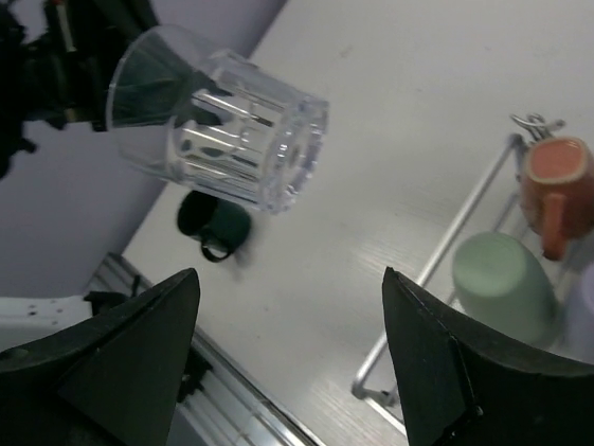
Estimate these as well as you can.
Can you tell how far the point at column 407, row 138 is from the camera?
A: 0.58 metres B: 1.02 metres
A
I need to know which of the point at column 64, row 289 and the point at column 545, row 323 is farther from the camera.
A: the point at column 64, row 289 B: the point at column 545, row 323
A
Say the depth of the point at column 157, row 124.
A: 0.19 metres B: 0.29 metres
A
The point at column 497, row 370 is how far from the camera?
A: 0.24 metres B: 0.12 metres C: 0.06 metres
C
How far does the point at column 180, row 441 lie from the point of view of this shot?
A: 0.18 metres B: 0.57 metres C: 0.32 metres D: 0.10 metres
B
